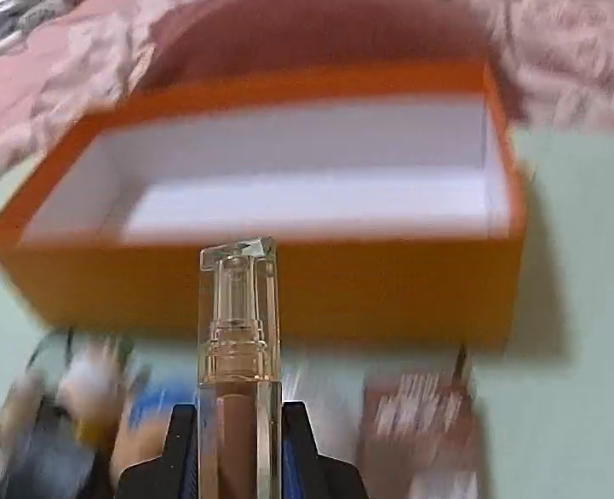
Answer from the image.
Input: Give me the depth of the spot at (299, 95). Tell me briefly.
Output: I'd say 278mm.
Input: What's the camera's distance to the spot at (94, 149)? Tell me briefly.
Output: I'd estimate 306mm.
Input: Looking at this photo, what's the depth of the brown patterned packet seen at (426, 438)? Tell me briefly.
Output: Roughly 161mm.
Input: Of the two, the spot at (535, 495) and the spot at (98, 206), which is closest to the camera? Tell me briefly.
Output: The closer one is the spot at (535, 495).
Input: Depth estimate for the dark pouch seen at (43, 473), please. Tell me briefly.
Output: The depth is 160mm.
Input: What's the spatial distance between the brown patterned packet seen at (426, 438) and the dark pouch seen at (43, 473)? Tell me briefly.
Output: Close to 137mm.
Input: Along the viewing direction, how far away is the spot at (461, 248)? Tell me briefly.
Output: Close to 171mm.
